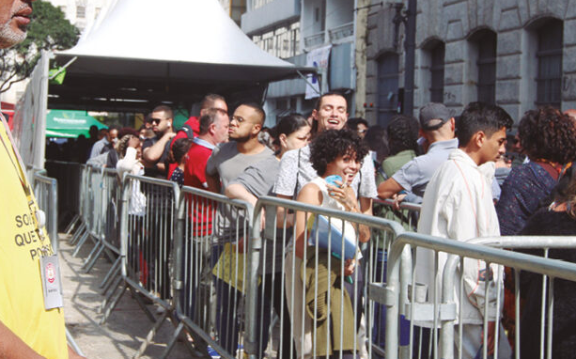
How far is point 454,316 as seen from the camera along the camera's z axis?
3.07m

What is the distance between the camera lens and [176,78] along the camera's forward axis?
15.5 m

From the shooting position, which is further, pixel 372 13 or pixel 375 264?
pixel 372 13

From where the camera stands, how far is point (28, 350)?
5.66 ft

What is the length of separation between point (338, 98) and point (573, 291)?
3817mm

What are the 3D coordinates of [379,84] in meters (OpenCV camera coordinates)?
(2.62, -2.74, 26.32)

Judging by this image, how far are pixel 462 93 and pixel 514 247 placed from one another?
1693 cm

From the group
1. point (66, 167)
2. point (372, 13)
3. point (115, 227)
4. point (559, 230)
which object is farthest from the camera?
point (372, 13)

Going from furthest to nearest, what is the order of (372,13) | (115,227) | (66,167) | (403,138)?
(372,13) > (66,167) > (115,227) > (403,138)

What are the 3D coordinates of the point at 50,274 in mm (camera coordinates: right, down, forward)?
(-492, 198, 1883)

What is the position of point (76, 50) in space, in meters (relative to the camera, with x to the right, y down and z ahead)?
(-2.95, -1.80, 12.69)

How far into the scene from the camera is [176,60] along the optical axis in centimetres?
1284

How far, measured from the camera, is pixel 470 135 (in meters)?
5.11

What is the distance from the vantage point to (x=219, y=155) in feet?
22.0

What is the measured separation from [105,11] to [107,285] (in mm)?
9071

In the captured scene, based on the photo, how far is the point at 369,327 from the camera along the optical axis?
11.9 ft

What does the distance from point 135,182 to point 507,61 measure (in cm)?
1180

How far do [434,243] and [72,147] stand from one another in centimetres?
1865

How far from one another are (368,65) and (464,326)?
2310 centimetres

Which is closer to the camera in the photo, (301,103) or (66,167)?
(66,167)

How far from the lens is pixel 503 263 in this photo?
105 inches

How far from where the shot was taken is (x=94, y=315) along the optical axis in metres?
8.85
